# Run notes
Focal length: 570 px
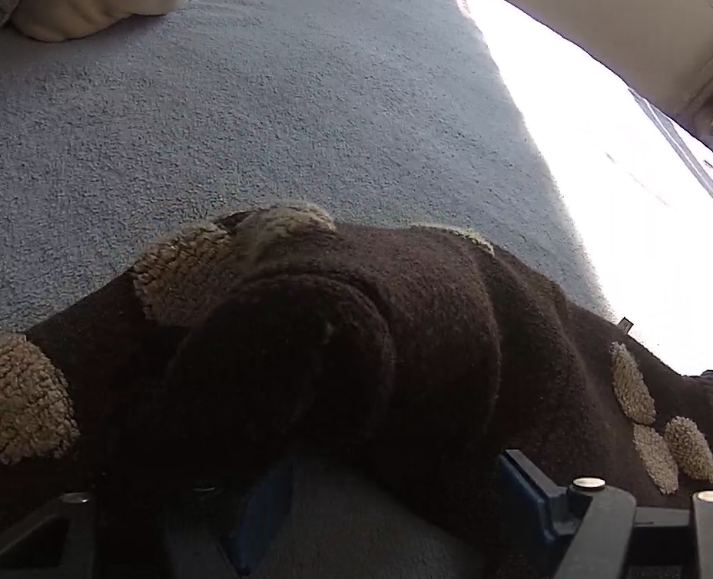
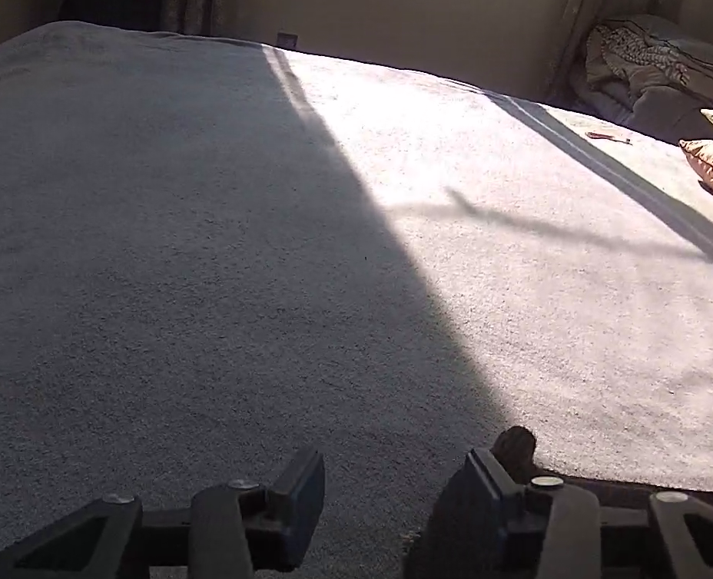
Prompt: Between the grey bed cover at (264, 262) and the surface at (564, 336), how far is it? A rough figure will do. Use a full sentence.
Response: The distance from the surface at (564, 336) to the grey bed cover at (264, 262) is 249 mm.

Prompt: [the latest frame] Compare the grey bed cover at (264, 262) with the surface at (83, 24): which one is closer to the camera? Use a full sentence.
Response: From the camera's viewpoint, the closer of the grey bed cover at (264, 262) and the surface at (83, 24) is the grey bed cover at (264, 262).

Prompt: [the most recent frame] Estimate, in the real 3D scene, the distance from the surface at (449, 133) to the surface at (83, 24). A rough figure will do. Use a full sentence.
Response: The distance from the surface at (449, 133) to the surface at (83, 24) is 1011 mm.

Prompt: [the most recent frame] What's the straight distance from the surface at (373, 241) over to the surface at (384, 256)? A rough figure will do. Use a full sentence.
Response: The surface at (384, 256) lies at a distance from the surface at (373, 241) of about 29 mm.

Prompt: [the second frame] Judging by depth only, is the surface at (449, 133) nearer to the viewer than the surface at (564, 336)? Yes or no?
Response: no

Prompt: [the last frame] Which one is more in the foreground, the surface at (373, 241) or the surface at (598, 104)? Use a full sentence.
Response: For the surface at (373, 241) versus the surface at (598, 104), closer to the camera is the surface at (373, 241).

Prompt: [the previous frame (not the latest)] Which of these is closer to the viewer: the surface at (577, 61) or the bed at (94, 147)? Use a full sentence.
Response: When the surface at (577, 61) and the bed at (94, 147) are compared by distance to the camera, the closer is the bed at (94, 147).

